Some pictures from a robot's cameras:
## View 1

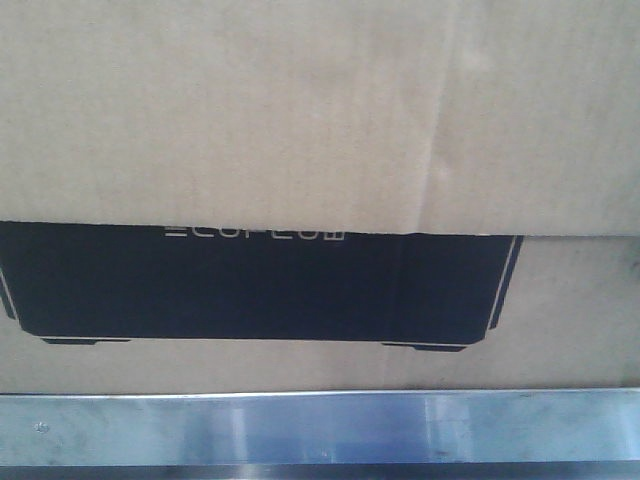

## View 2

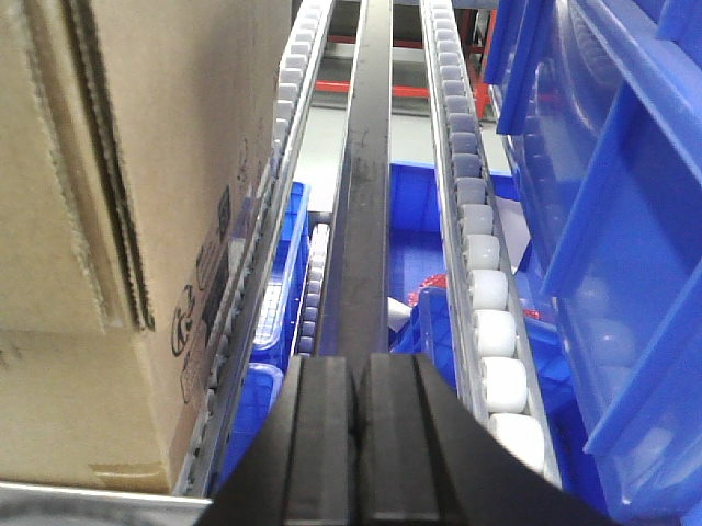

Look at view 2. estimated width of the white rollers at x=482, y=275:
2.4 centimetres
